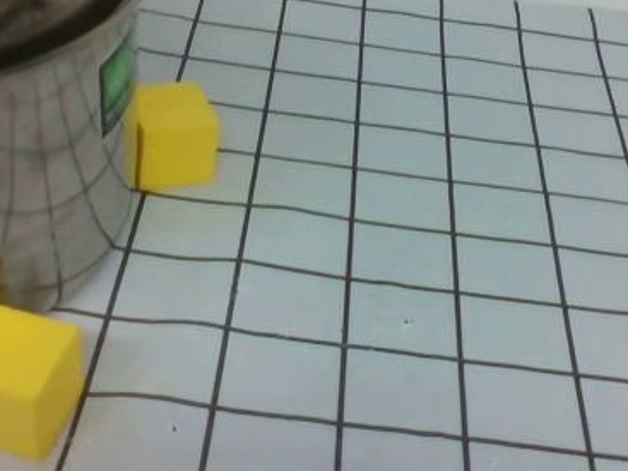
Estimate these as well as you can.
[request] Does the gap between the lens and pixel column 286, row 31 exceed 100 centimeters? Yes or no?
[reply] no
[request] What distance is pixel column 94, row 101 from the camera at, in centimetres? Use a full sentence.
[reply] From the viewpoint of this photo, pixel column 94, row 101 is 39.7 centimeters away.
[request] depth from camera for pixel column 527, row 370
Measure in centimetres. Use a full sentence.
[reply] Pixel column 527, row 370 is at a depth of 45.8 centimeters.
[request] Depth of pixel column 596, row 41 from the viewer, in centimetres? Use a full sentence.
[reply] As far as I can tell, pixel column 596, row 41 is 69.2 centimeters from the camera.
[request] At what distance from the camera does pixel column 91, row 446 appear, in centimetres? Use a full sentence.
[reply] In this image, the depth of pixel column 91, row 446 is roughly 40.0 centimeters.
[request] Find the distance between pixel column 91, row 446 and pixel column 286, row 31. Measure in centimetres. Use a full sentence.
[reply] Pixel column 91, row 446 and pixel column 286, row 31 sit about 33.0 centimeters from each other.
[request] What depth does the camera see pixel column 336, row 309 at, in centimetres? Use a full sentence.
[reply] The camera sees pixel column 336, row 309 at a depth of 47.2 centimeters.
